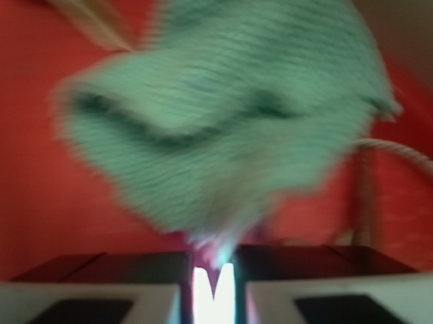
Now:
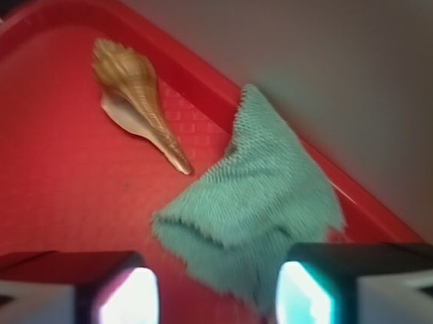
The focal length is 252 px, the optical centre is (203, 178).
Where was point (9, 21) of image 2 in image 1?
out of view
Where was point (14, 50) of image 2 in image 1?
out of view
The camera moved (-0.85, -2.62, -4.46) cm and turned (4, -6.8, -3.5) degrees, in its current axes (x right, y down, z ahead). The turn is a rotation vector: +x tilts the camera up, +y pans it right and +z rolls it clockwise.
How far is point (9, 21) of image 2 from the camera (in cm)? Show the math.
Same point in image 1: out of view, so can't triangulate
Estimated depth ≈ 15.5 cm
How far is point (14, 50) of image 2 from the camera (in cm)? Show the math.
Same point in image 1: out of view, so can't triangulate
Estimated depth ≈ 15.9 cm
